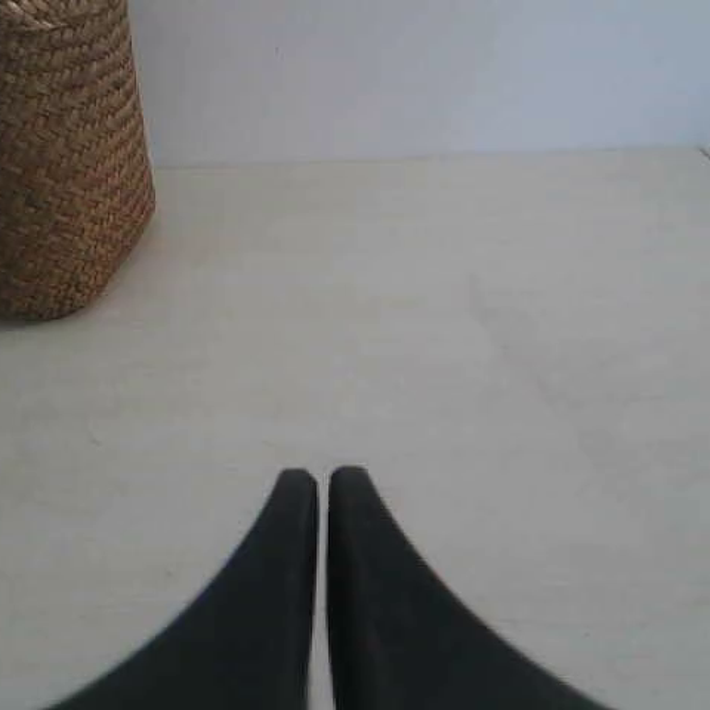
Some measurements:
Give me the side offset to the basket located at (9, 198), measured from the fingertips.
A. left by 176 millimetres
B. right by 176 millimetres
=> A
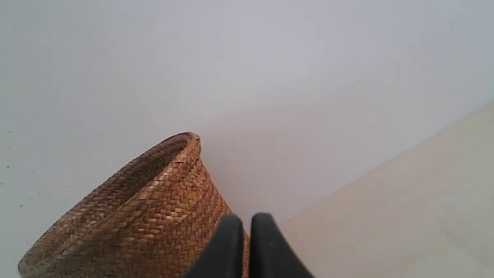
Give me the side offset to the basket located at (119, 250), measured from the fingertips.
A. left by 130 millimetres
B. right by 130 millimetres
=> A
